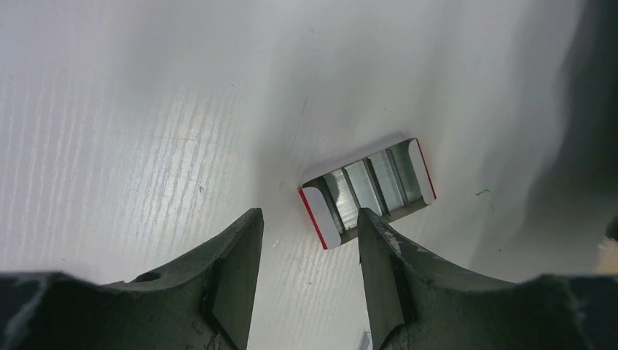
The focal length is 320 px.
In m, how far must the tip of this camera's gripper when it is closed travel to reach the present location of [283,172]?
0.04

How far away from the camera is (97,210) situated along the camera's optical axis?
16.4cm

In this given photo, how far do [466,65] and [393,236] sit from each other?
0.13 metres

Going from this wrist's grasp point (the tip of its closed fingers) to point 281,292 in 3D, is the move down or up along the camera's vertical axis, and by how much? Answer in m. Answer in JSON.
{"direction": "down", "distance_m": 0.051}

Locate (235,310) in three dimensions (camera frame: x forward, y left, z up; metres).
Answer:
(0.093, 0.023, -0.040)

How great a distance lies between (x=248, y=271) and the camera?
112 mm

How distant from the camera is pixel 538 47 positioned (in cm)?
18.3

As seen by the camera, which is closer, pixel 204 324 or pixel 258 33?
pixel 204 324

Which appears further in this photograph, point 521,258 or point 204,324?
point 521,258

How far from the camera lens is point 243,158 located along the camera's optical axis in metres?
0.17

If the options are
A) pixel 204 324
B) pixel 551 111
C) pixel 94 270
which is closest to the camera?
pixel 204 324

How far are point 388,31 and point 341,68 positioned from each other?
3.2cm

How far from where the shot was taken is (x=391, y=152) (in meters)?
0.18

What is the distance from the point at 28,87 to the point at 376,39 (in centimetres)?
17.5

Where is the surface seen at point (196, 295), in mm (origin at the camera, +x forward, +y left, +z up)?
(64, 24, -24)

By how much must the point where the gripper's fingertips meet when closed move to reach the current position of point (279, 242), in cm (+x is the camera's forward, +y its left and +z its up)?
(3.2, 1.8, -2.0)

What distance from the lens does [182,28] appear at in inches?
6.10

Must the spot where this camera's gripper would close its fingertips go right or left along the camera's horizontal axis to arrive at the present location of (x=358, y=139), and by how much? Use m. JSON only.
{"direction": "right", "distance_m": 0.027}

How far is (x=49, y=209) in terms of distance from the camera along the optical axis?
160 millimetres

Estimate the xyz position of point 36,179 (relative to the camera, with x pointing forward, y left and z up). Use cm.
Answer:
(15.7, 14.0, -0.1)

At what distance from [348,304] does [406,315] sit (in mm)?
132

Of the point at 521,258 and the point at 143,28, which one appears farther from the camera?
the point at 521,258

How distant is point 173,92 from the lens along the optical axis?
160mm

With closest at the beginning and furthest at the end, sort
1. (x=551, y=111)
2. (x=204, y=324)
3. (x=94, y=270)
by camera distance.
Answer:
(x=204, y=324) < (x=94, y=270) < (x=551, y=111)

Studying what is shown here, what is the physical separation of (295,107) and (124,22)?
0.302ft

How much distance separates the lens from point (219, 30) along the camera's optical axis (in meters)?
0.16

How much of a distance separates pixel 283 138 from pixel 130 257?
0.11 m
